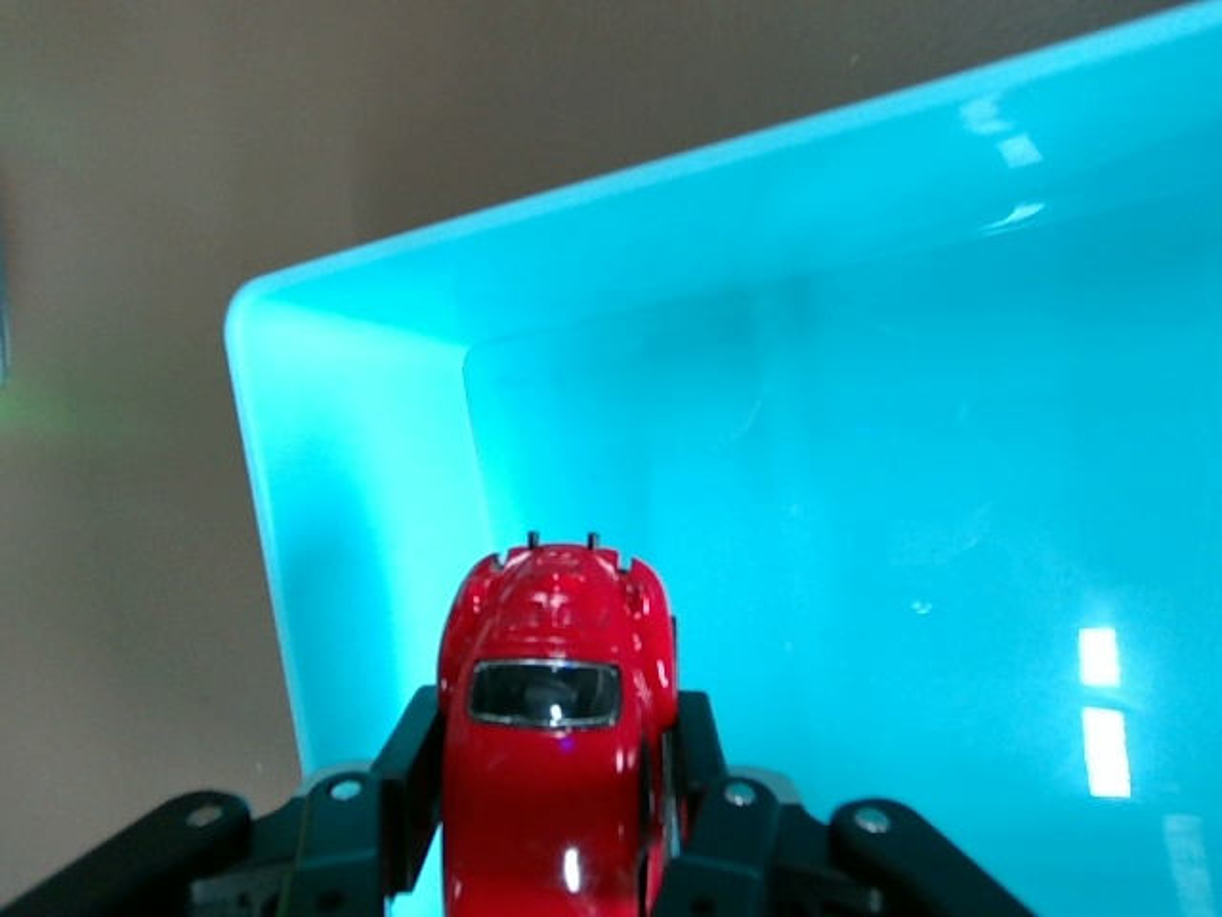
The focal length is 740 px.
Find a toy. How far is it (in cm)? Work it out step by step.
Position in the image: (558, 734)
Edges: (445, 726), (673, 726)
Span in pixels = 673 - 445 = 228 px
True span ≈ 4.2 cm
Distance from the camera = focal length * true span / span in pixels = 740 * 4.2 / 228 = 13.6 cm
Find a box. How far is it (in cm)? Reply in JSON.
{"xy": [860, 537], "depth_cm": 23.3}
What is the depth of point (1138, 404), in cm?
20.5
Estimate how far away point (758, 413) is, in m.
0.24
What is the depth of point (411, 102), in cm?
26.5
